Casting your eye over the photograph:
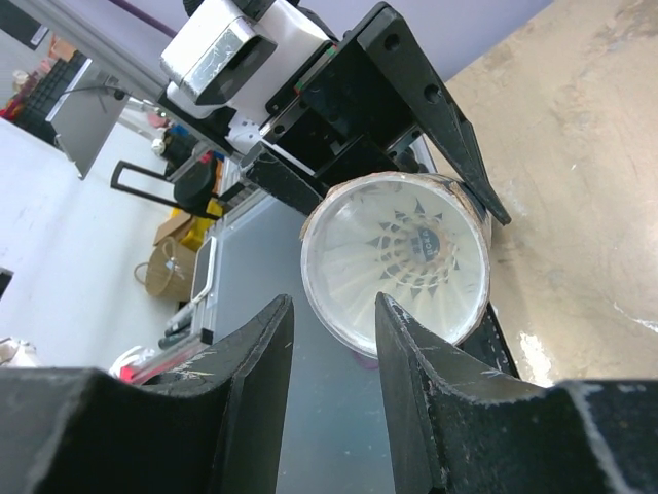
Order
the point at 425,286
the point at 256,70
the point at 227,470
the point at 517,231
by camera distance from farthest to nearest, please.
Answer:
the point at 517,231
the point at 256,70
the point at 425,286
the point at 227,470

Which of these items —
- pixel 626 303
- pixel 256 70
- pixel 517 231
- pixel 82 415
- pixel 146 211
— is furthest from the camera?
pixel 146 211

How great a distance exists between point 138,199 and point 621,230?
9.630ft

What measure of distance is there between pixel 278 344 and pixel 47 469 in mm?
78

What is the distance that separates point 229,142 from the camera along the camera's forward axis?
562 millimetres

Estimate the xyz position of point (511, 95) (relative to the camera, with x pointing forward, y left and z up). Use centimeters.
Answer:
(55.8, -24.2, 22.0)

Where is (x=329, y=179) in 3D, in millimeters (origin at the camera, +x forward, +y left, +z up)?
(254, 5, 46)

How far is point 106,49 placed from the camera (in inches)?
22.98

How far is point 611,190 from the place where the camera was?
0.411 meters

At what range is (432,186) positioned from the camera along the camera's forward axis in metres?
0.132

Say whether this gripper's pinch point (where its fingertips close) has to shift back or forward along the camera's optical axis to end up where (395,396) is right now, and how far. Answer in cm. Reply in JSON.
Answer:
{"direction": "back", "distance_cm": 5.3}

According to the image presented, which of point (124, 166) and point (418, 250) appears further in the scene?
point (124, 166)

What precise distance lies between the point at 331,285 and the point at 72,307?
255.7 cm

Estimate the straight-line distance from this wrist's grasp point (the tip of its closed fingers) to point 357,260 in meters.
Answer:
0.021

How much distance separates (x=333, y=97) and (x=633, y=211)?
34.2cm

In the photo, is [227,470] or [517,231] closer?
[227,470]

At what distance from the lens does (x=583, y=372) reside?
0.358 metres

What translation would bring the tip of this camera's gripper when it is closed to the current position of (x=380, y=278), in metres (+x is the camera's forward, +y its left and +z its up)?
(0.018, -0.019, 0.008)

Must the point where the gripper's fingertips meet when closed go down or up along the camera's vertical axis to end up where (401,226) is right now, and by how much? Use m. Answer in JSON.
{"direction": "up", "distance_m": 0.028}

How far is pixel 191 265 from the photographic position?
2683mm

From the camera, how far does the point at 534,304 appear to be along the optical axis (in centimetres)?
41.4

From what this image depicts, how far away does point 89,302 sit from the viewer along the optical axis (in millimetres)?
2308

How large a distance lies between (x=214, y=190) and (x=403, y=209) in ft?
6.435

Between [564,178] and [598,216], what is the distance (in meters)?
0.064

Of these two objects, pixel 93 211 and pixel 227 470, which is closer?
pixel 227 470

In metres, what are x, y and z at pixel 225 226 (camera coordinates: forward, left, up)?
(0.961, 0.265, 0.063)

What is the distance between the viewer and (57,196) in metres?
2.372
